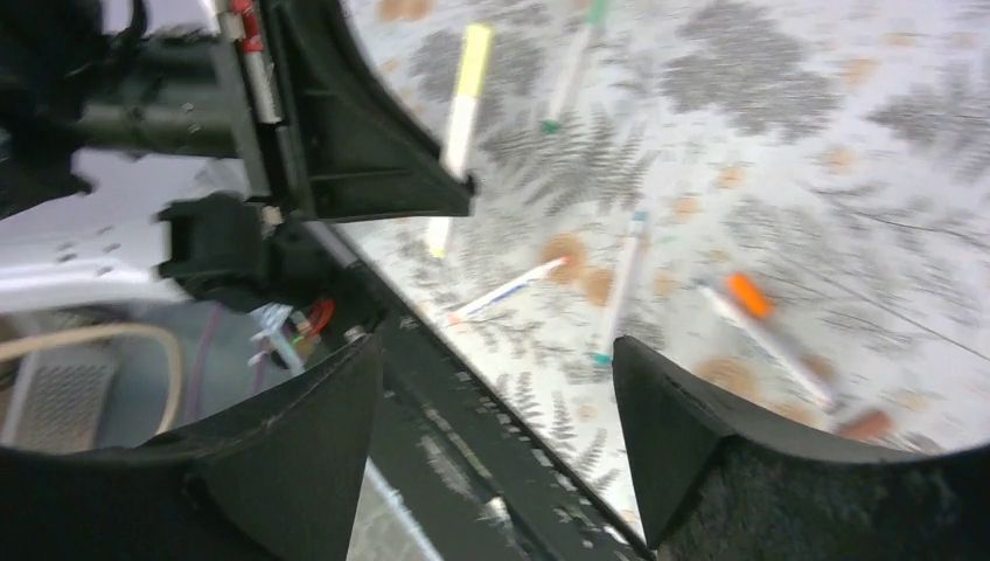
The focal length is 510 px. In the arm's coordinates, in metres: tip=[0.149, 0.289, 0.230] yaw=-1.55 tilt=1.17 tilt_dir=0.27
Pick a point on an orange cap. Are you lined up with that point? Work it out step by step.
Orange cap: at (758, 304)
Where the gripper would land, going straight down: (668, 377)
Offset right in the image ≈ 0.059 m
Offset up in the image ≈ 0.043 m
Image right, in the arm's axes = (cos(yaw), sin(yaw)) = (cos(-1.55), sin(-1.55)) = (0.021, -1.000)
Image up, in the arm's axes = (-sin(yaw), cos(yaw)) = (1.000, 0.021)
Move = offset right · image right + offset up · image up = 0.059 · (0.021, -1.000) + 0.043 · (1.000, 0.021) = (0.044, -0.058) m
New position = tip + move = (0.149, 0.289) + (0.044, -0.058) = (0.193, 0.231) m
Length of the move = √(0.044² + (-0.058)²) = 0.073 m
Lined up (within 0.02 m)? 0.073 ≥ 0.02, so no
